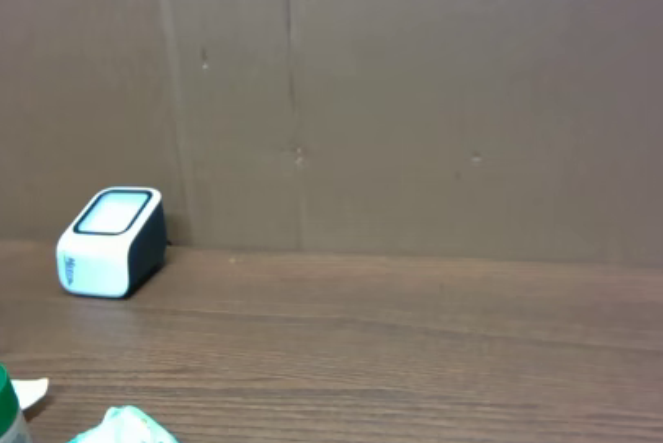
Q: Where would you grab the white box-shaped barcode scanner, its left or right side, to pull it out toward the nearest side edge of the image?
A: left
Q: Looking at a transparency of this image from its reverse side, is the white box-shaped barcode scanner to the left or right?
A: right
